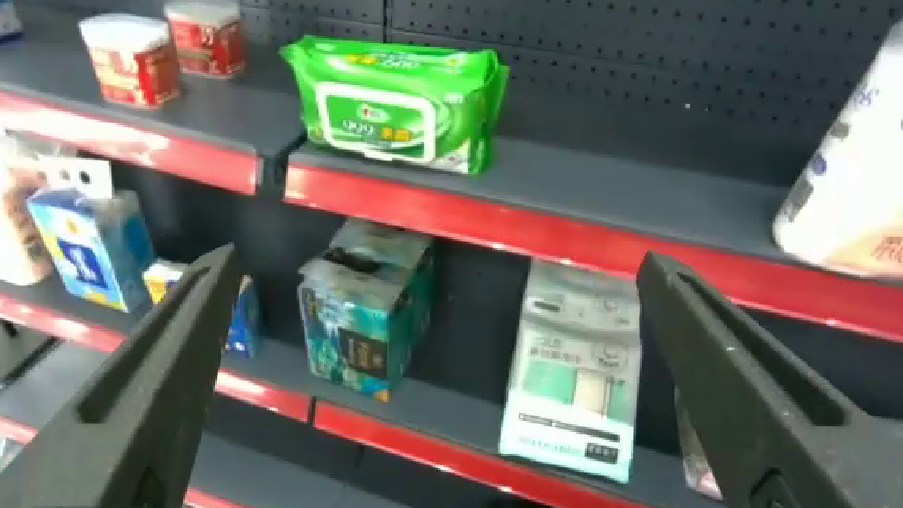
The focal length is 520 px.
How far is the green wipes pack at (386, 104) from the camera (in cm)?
49.1
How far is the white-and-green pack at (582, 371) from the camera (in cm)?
71.2
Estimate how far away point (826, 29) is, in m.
0.557
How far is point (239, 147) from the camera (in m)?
0.515
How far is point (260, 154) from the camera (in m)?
0.508
